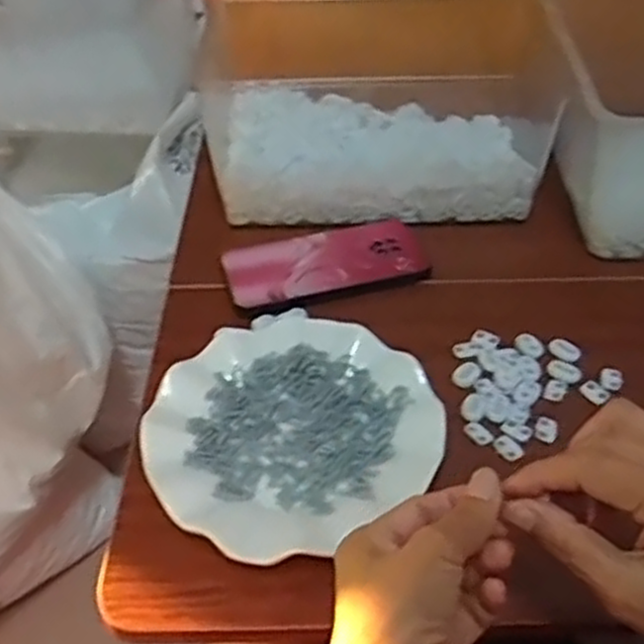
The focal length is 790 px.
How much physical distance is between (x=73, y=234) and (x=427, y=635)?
83.3cm

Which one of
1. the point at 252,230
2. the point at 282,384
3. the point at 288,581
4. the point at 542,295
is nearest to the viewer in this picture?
the point at 288,581

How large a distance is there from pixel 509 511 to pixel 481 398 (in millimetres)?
180

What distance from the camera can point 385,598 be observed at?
321mm

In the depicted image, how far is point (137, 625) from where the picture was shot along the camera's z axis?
17.11 inches

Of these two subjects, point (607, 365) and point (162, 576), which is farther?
point (607, 365)

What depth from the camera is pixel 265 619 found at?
17.30 inches

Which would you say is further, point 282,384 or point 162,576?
point 282,384

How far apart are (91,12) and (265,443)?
2.603ft

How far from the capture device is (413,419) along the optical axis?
514 mm

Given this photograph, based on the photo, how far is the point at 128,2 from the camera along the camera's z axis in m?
1.055

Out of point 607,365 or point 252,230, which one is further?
point 252,230

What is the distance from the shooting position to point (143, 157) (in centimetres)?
95.5

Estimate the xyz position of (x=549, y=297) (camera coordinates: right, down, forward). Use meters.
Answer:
(0.177, -0.020, 0.616)

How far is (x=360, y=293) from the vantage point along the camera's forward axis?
0.621 m

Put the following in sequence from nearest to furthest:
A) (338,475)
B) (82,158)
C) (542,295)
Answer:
(338,475) < (542,295) < (82,158)

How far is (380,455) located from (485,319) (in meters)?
0.154

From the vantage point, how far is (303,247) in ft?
2.134

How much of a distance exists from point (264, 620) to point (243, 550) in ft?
0.126

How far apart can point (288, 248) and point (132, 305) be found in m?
0.400

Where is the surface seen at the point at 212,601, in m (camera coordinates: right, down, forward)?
(-0.060, 0.153, 0.445)

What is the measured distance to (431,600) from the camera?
322mm

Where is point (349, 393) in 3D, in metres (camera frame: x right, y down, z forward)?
(0.019, 0.048, 0.538)
